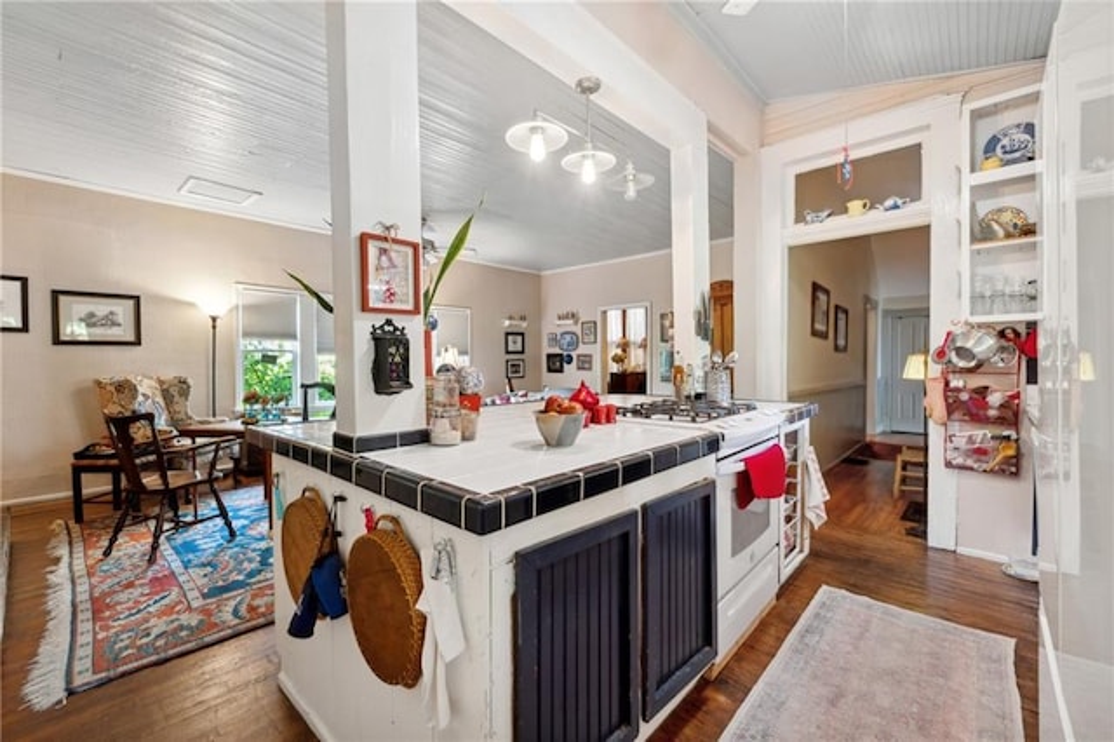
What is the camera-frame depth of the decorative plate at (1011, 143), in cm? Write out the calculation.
Edges: (984, 144), (1036, 144)
Physical span across the view ≈ 29.4 cm
Apparent span = 1036 − 984 = 52 px
Focal length ≈ 460 px
Distance = focal length × physical span / apparent span = 460 × 29.4 / 52 = 260.1 cm
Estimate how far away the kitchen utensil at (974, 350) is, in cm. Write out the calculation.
Edges: (948, 347), (999, 347)
Physical span across the view ≈ 30.1 cm
Apparent span = 999 − 948 = 51 px
Distance = focal length × physical span / apparent span = 460 × 30.1 / 51 = 271.5 cm
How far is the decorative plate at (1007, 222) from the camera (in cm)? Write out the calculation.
Edges: (978, 225), (1029, 218)
Physical span across the view ≈ 29.2 cm
Apparent span = √((1029 − 978)² + (225 − 218)²) = 51 px
Distance = focal length × physical span / apparent span = 460 × 29.2 / 51 = 263.4 cm
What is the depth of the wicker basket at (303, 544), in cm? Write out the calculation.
Edges: (319, 491), (290, 596)
Physical span across the view ≈ 33.2 cm
Apparent span = √((319 − 290)² + (596 − 491)²) = 109 px
Distance = focal length × physical span / apparent span = 460 × 33.2 / 109 = 140.1 cm
